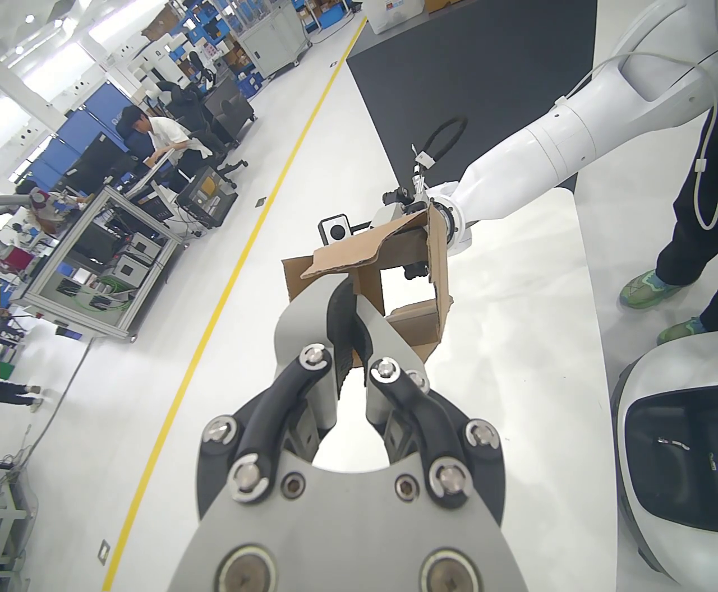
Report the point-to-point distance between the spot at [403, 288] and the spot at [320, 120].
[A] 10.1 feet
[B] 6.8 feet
[A] 10.1 feet
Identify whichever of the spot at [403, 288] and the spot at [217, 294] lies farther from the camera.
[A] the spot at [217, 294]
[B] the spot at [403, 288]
[A] the spot at [217, 294]
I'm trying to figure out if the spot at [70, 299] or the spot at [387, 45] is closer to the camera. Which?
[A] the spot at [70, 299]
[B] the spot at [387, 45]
[B] the spot at [387, 45]
